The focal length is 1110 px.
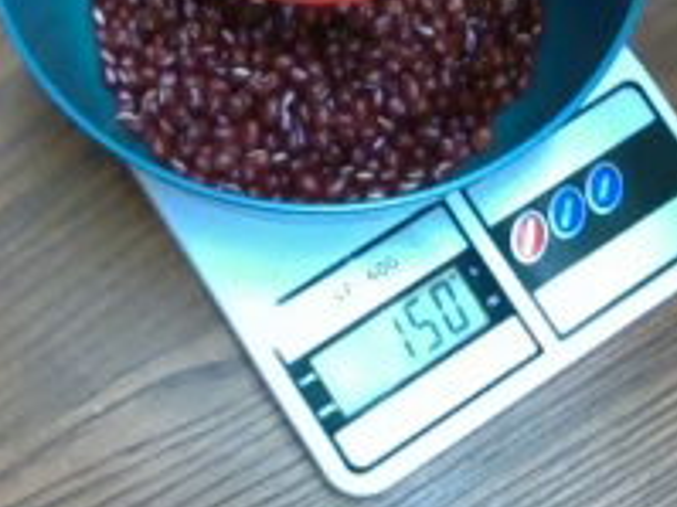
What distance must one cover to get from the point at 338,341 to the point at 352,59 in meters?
0.083

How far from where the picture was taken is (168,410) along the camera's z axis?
0.341 m

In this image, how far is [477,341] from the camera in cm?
33.2

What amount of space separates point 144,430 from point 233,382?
0.100ft

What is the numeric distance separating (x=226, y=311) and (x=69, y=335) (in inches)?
2.11

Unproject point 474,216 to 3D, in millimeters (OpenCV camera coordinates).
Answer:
(41, -12, 338)

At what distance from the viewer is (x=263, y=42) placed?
0.317 meters

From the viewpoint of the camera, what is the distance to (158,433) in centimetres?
33.9

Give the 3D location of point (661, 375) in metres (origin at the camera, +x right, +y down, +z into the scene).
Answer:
(0.101, 0.038, 0.347)

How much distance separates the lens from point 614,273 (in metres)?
0.339

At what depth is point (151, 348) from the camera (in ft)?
1.134

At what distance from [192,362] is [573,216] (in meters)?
0.126

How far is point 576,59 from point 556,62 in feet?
0.051

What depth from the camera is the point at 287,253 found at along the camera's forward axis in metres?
0.333

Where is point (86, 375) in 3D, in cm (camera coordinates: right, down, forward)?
(-7.8, 3.8, 34.3)

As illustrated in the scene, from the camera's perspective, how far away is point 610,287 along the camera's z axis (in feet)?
1.109

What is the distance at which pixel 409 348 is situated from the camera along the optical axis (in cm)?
33.0

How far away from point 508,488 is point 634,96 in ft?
0.419
